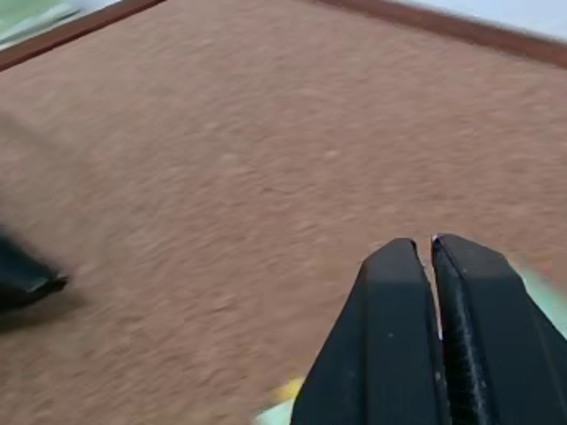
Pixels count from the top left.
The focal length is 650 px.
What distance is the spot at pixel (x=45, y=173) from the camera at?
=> Around 237 mm.
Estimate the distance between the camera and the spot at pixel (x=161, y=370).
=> 159 mm from the camera.
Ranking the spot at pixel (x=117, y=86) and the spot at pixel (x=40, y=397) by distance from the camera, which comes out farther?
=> The spot at pixel (x=117, y=86) is the more distant one.
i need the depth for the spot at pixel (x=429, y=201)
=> Looks like 191 mm.
